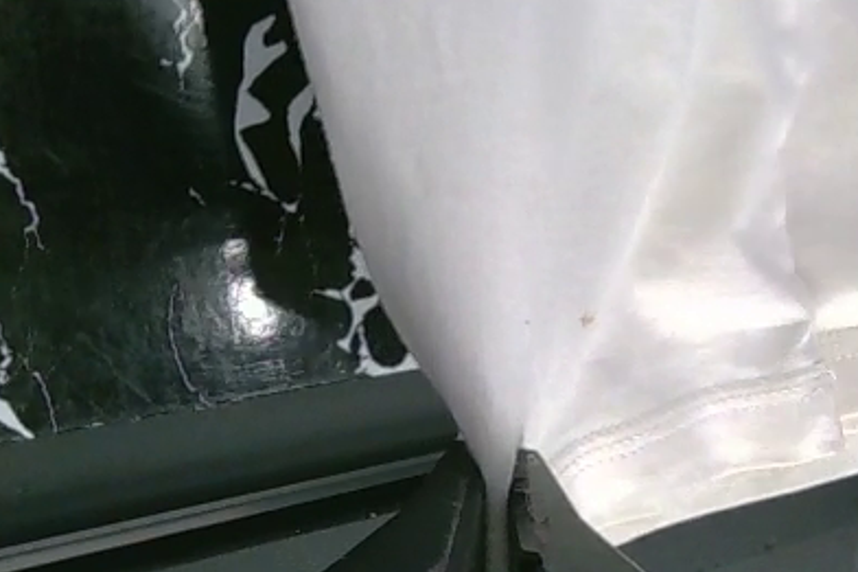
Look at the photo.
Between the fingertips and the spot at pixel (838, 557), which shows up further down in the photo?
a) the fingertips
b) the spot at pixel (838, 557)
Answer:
b
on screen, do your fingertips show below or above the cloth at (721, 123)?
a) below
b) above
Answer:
a
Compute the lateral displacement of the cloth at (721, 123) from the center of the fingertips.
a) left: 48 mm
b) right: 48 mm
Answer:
b
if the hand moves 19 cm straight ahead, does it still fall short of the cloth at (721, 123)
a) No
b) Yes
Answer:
a
